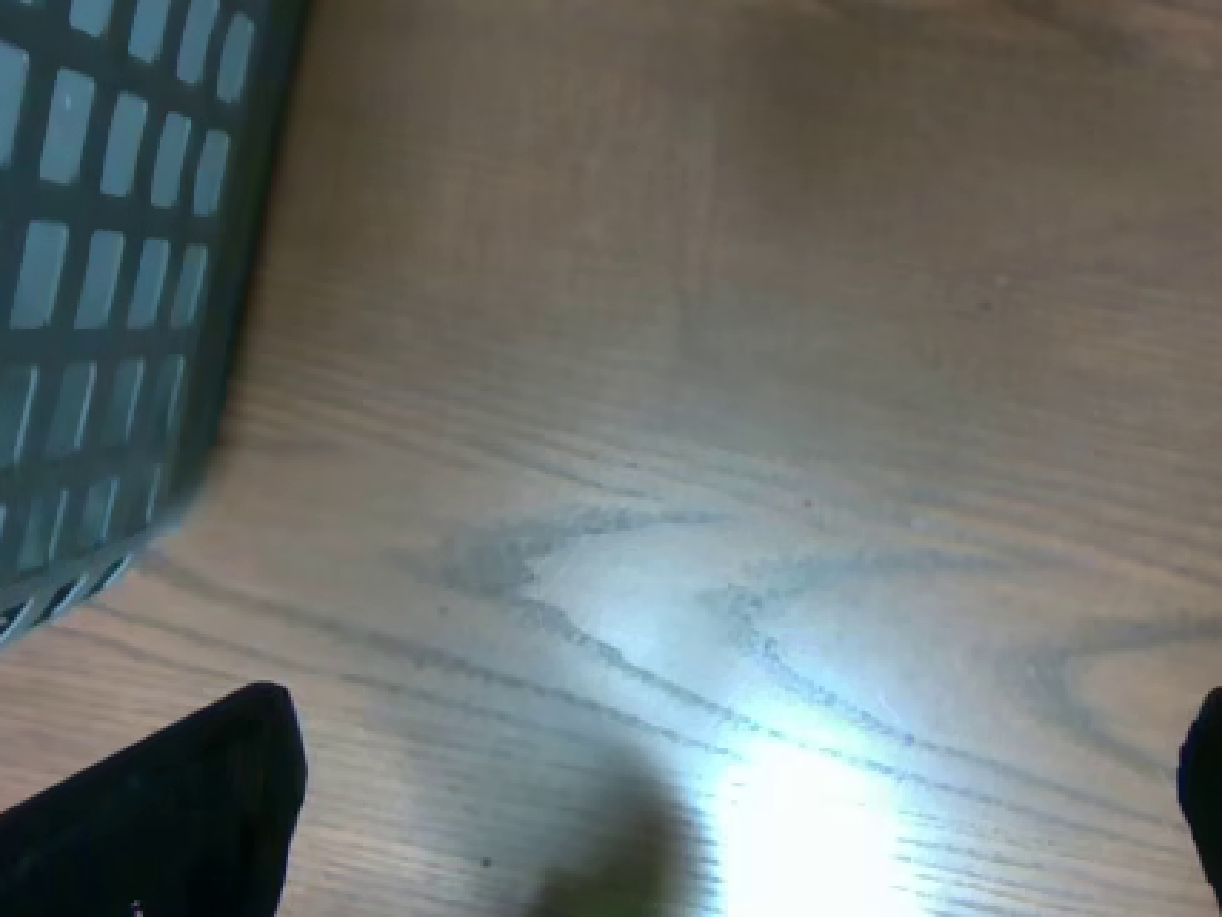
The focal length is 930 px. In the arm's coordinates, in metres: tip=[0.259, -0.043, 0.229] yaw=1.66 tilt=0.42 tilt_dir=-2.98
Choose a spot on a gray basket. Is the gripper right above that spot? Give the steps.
Gray basket: at (58, 29)
Where the gripper would land: (753, 481)
Offset right in the picture ≈ -0.158 m
Offset up in the picture ≈ 0.117 m
Picture right, in the arm's axes = (cos(yaw), sin(yaw)) = (cos(1.66), sin(1.66)) = (-0.089, 0.996)
Picture up, in the arm's axes = (-sin(yaw), cos(yaw)) = (-0.996, -0.089)
Move = offset right * picture right + offset up * picture up = -0.158 * (-0.089, 0.996) + 0.117 * (-0.996, -0.089) = (-0.102, -0.168) m
Target = tip + move = (0.259, -0.043) + (-0.102, -0.168) = (0.157, -0.211) m
Length of the move = sqrt((-0.102)^2 + (-0.168)^2) = 0.197 m
Lined up (within 0.02 m)? 0.197 >= 0.02, so no
